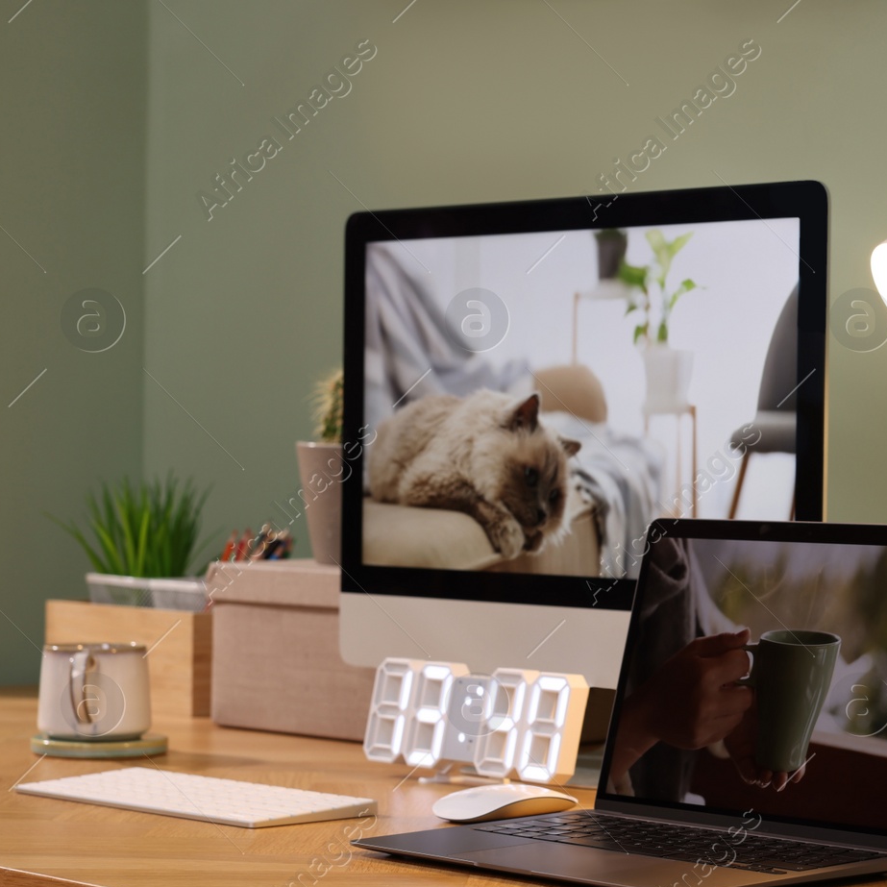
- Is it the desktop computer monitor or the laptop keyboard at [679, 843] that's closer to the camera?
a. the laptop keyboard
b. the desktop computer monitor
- a
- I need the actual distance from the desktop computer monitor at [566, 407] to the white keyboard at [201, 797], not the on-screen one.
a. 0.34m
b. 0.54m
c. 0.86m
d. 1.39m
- a
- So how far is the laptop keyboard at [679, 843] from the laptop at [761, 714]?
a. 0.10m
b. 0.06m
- a
